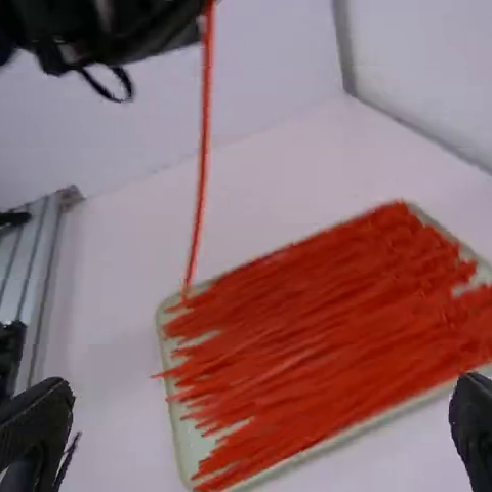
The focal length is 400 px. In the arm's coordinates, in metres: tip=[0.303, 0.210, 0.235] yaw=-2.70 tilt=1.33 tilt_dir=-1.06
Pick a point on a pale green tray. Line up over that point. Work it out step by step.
Pale green tray: at (193, 446)
Going straight down, the gripper lands: below the image
Offset right in the image ≈ -0.144 m
Offset up in the image ≈ 0.120 m
Image right, in the arm's axes = (cos(yaw), sin(yaw)) = (cos(-2.70), sin(-2.70)) = (-0.904, -0.427)
Image up, in the arm's axes = (-sin(yaw), cos(yaw)) = (0.427, -0.904)
Move = offset right × image right + offset up × image up = -0.144 × (-0.904, -0.427) + 0.120 × (0.427, -0.904) = (0.181, -0.047) m
Goal = tip + move = (0.303, 0.210) + (0.181, -0.047) = (0.484, 0.163) m
Distance to move = √(0.181² + (-0.047)²) = 0.187 m
Already lined up (within 0.02 m)? 0.187 ≥ 0.02, so no
